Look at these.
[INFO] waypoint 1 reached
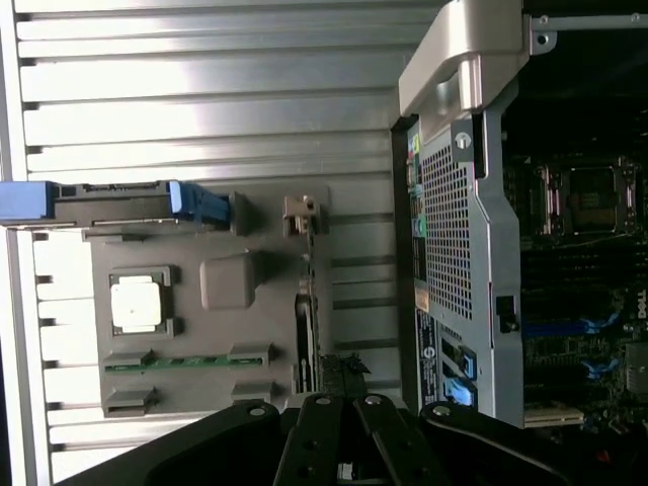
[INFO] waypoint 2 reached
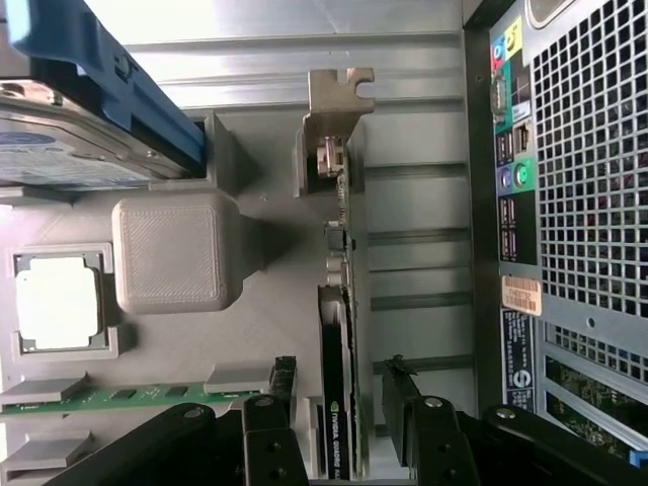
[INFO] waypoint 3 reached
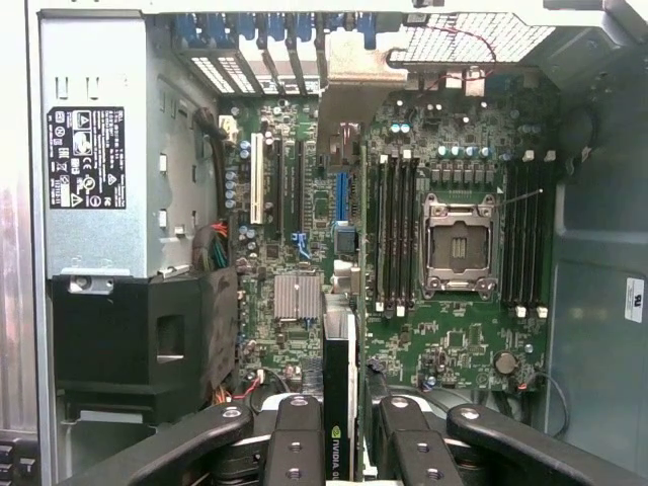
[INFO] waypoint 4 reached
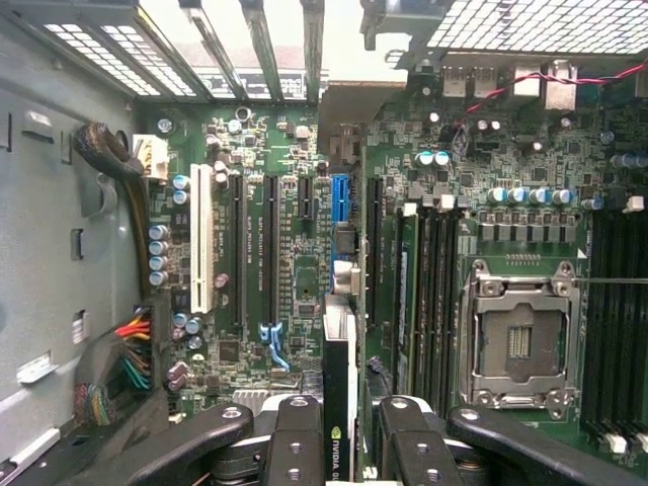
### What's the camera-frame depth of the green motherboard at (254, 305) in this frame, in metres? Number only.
0.245

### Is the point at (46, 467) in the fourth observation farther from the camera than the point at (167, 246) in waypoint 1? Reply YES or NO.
NO.

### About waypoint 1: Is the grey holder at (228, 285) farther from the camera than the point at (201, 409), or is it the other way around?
point at (201, 409)

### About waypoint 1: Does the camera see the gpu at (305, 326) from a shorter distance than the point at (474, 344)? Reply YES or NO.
NO.

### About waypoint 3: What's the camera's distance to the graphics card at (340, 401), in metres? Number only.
0.122

